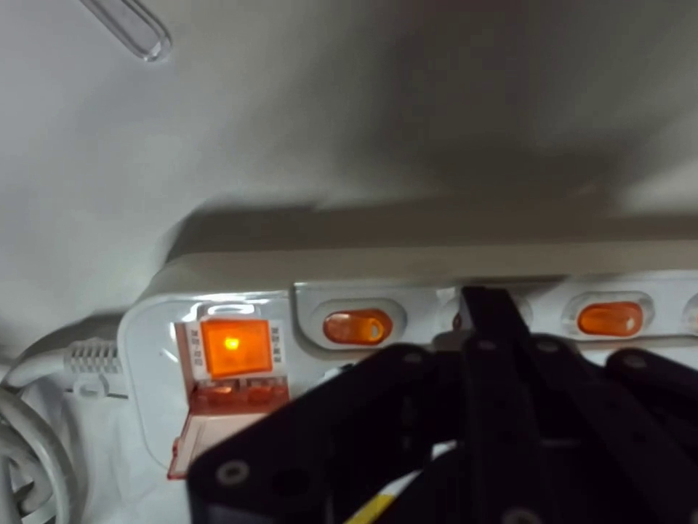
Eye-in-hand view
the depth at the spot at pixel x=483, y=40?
173mm

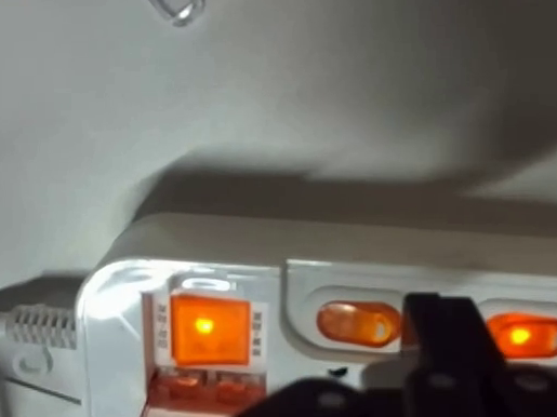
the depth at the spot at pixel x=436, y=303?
161mm

